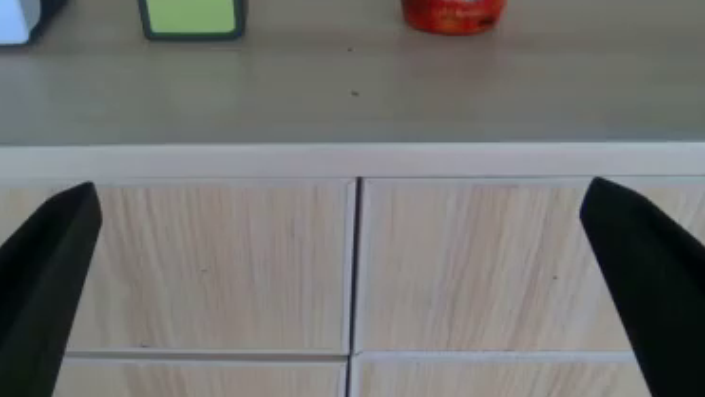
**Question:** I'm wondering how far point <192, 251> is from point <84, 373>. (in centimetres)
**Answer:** 12.4 centimetres

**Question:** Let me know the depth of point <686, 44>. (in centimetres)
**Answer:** 34.4 centimetres

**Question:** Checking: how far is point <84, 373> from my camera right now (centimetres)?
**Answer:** 33.9 centimetres

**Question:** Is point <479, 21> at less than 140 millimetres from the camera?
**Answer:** No

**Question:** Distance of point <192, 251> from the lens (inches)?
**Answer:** 11.1 inches

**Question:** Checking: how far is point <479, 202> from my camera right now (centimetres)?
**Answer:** 27.5 centimetres

